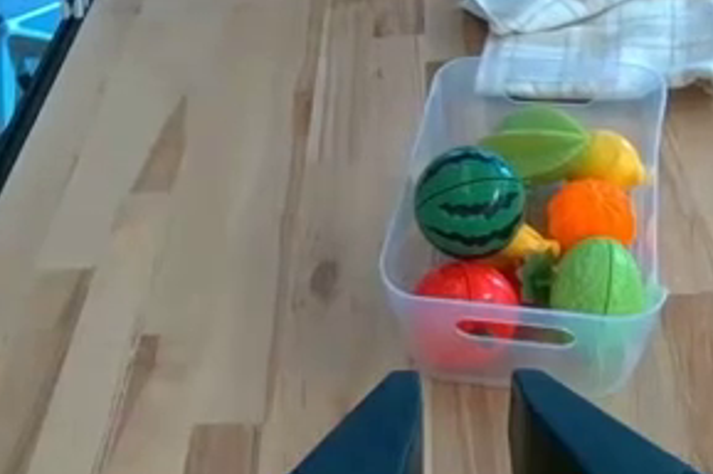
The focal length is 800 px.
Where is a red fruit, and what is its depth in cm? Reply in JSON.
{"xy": [467, 295], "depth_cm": 41.3}
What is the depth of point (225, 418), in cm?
43.7
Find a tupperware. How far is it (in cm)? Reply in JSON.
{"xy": [400, 245], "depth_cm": 46.3}
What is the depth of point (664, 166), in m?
0.53
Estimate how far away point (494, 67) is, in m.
0.60
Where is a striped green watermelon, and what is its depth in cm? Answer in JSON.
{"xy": [469, 198], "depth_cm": 41.0}
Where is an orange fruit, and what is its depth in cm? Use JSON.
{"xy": [590, 216], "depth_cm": 44.9}
